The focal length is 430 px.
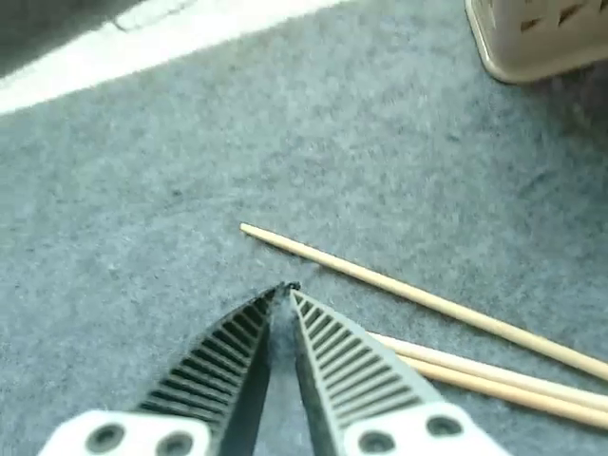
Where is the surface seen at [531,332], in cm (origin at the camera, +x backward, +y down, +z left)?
(-17.8, 4.3, -9.4)

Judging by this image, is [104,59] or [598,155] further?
[104,59]

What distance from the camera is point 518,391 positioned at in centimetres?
16.8

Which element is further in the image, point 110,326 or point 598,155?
point 110,326

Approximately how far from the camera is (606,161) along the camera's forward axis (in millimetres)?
188

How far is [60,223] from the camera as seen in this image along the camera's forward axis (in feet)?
0.978

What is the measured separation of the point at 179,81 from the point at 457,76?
0.609 feet

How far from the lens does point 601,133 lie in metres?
0.193

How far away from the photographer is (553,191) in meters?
0.192

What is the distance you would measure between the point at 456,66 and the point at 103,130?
24.3 centimetres

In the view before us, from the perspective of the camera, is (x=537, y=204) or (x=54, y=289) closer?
(x=537, y=204)

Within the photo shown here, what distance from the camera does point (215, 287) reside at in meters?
0.237

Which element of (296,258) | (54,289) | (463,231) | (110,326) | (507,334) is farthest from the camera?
(54,289)

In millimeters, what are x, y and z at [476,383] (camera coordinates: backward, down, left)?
(-174, 63, -70)

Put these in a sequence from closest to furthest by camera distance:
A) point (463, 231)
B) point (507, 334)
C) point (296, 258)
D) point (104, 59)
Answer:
point (507, 334)
point (463, 231)
point (296, 258)
point (104, 59)

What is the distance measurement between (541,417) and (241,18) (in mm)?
289

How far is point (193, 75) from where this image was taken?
0.980ft

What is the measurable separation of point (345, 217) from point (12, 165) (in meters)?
0.281

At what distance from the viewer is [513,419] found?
0.169 metres

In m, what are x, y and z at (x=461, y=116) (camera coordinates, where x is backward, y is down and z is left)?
(-0.219, -0.057, -0.080)

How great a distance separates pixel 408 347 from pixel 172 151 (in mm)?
192

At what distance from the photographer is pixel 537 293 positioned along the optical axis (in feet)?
0.596

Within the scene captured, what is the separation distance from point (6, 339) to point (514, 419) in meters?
0.298
